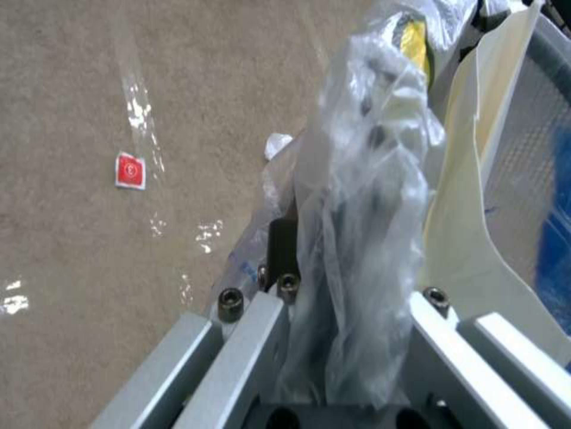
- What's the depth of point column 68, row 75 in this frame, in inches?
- 20.4 inches
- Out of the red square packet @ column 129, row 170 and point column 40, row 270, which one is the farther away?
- the red square packet @ column 129, row 170
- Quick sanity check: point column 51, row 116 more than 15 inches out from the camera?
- yes
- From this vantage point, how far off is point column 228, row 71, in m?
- 0.692 meters
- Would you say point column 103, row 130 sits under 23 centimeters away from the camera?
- no
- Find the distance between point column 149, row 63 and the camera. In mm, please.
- 604 millimeters
